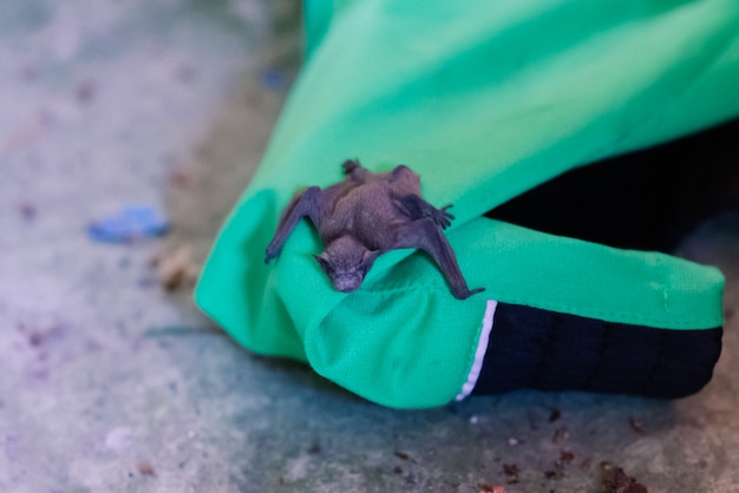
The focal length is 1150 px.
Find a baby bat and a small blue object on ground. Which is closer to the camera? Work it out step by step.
Baby bat: at (371, 225), depth ≈ 26.4 cm
Small blue object on ground: at (129, 224), depth ≈ 35.7 cm
Depths: 26.4 < 35.7
Closer to the camera: baby bat
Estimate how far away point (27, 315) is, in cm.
32.3
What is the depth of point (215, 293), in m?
0.291
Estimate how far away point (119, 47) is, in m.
0.452
